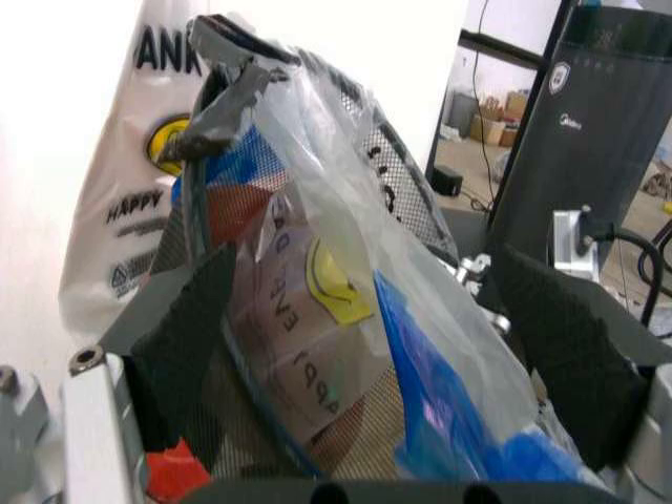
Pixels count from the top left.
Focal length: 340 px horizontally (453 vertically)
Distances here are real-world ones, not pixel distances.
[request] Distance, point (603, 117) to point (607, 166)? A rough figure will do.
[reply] 67 mm.
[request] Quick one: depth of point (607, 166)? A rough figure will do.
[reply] 616 mm.
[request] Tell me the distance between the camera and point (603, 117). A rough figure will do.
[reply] 606 mm.
